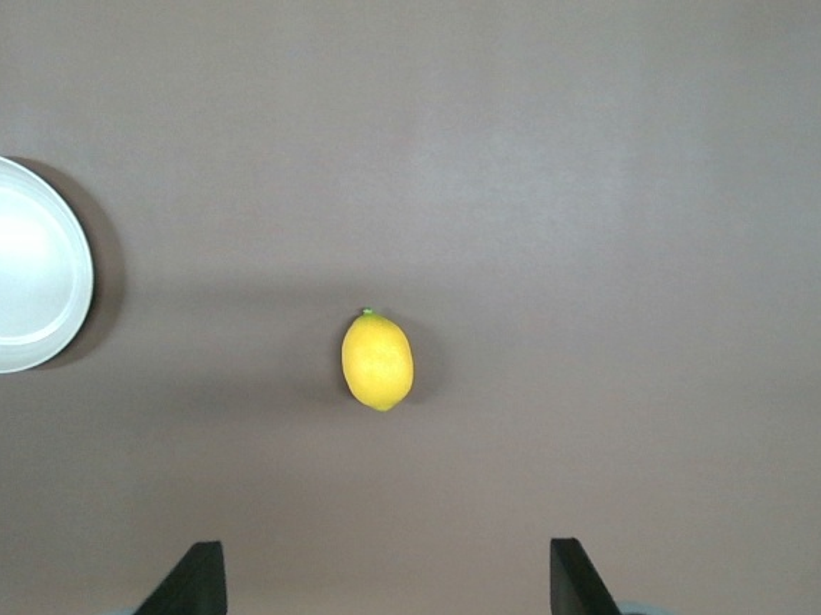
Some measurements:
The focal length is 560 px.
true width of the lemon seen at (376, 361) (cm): 6.6
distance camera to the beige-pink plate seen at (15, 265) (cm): 50.0
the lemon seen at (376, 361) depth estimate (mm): 481
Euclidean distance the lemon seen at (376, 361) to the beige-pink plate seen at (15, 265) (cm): 34.4
